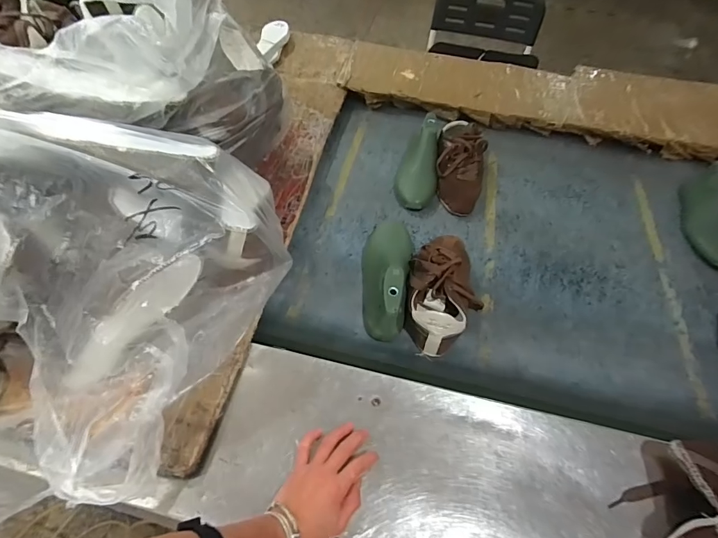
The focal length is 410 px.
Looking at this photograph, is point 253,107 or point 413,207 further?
point 413,207

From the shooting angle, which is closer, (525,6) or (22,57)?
(22,57)

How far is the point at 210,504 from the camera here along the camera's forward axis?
48.4 cm

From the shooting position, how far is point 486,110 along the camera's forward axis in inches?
38.16

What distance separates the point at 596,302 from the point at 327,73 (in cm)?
81.0

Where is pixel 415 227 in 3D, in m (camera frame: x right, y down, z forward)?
(0.110, -0.081, 0.803)

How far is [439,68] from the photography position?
3.506ft

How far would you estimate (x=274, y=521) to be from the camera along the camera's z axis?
0.43 m

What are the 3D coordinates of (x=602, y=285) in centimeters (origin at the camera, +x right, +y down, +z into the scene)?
(42.8, 2.9, 73.1)

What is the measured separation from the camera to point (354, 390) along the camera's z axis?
582 millimetres

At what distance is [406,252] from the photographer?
708mm

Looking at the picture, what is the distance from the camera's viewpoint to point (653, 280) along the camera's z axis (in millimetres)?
737

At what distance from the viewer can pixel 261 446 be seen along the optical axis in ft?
1.72

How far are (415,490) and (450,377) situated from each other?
176 millimetres

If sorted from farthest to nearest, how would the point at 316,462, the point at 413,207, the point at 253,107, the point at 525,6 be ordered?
1. the point at 525,6
2. the point at 413,207
3. the point at 253,107
4. the point at 316,462

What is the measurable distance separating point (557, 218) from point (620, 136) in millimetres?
299

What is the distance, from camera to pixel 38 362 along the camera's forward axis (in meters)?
0.48

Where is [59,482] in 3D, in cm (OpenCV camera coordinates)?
(-34.2, 24.4, 45.7)

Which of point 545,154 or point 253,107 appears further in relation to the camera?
point 545,154

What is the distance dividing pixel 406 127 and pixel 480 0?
0.71m

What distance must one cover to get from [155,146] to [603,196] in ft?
2.75

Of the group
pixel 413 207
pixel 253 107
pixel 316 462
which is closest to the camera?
pixel 316 462

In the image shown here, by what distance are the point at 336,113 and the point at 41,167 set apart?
0.64 m
